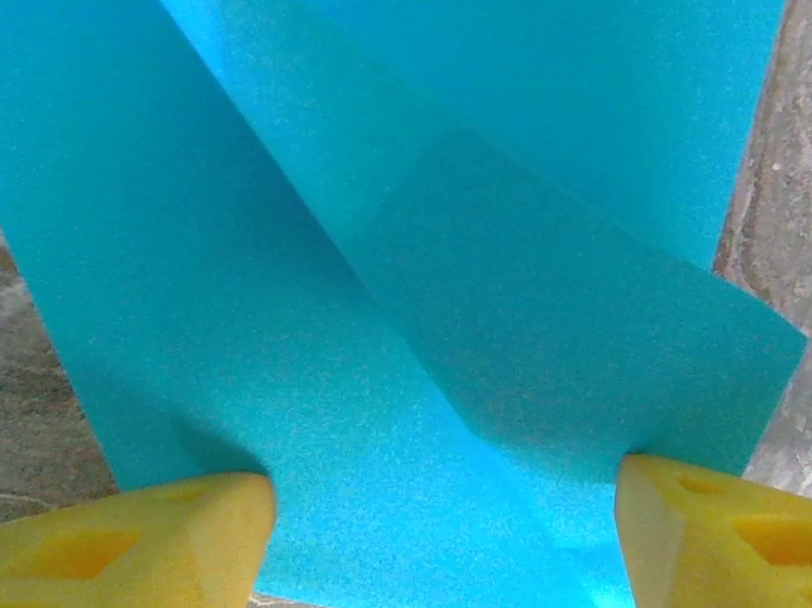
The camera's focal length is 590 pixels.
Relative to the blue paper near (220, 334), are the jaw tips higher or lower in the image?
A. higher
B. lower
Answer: B
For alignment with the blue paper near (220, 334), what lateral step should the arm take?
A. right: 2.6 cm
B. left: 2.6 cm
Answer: B
